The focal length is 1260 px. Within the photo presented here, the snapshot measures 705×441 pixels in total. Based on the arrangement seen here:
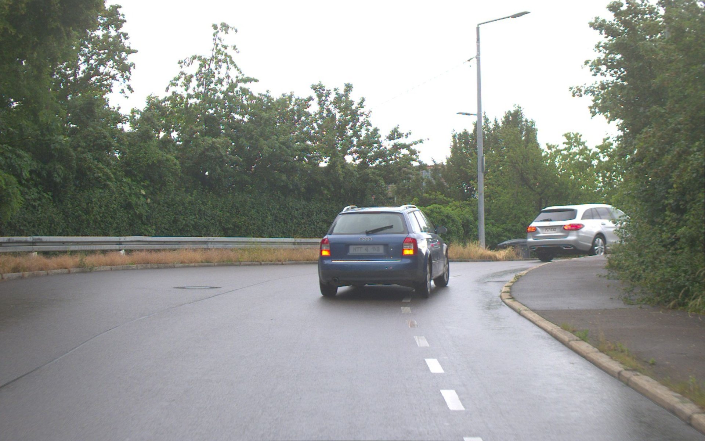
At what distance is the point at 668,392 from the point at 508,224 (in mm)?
38264

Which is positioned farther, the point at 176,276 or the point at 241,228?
the point at 241,228

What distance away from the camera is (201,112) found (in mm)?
40161

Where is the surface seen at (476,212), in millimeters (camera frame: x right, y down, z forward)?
(4772, -143, 47561)

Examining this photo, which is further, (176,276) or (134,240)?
(134,240)

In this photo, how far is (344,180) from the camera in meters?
42.6

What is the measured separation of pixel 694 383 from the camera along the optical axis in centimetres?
945

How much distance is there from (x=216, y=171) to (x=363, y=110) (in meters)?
7.06

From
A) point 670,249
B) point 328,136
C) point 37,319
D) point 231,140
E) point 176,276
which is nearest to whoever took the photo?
point 37,319

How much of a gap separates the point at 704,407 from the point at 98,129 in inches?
1057

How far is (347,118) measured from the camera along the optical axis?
4245 cm

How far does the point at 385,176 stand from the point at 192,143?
6782 millimetres

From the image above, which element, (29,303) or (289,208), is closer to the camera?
(29,303)

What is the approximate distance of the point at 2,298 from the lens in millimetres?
19176

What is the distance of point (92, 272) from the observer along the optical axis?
85.6ft

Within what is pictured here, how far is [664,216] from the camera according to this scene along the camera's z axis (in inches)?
811

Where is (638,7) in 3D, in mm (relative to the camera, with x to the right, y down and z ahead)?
(4637, -3321, 20243)

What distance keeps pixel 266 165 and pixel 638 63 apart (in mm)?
21726

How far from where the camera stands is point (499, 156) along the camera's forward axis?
156 ft

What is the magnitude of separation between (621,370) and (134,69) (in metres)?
30.1

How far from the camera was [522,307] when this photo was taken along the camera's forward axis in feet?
58.0

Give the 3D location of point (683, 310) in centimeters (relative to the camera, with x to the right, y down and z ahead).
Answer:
(436, 123, 1645)

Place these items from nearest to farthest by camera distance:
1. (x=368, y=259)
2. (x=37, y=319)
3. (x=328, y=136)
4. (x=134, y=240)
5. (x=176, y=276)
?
1. (x=37, y=319)
2. (x=368, y=259)
3. (x=176, y=276)
4. (x=134, y=240)
5. (x=328, y=136)
